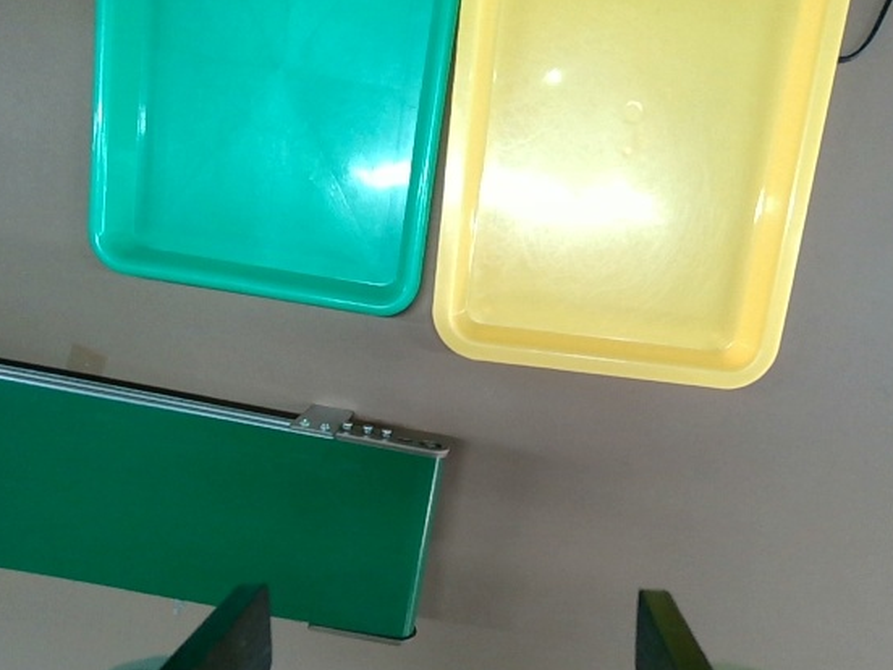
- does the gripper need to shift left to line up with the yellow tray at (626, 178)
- no
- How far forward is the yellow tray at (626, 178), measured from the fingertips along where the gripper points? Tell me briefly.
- Approx. 33.4 cm.
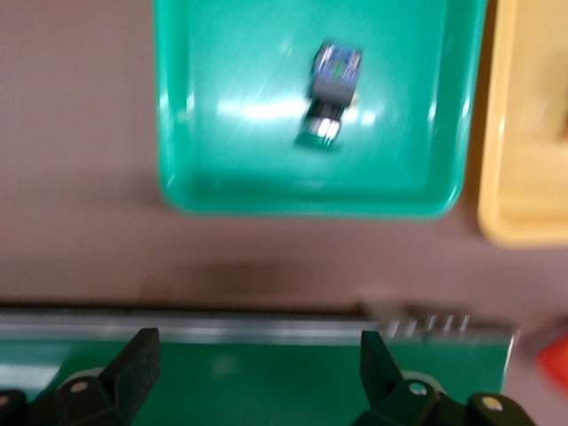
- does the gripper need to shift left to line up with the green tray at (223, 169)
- yes
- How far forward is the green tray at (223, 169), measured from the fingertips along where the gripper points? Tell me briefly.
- Approx. 14.3 cm.
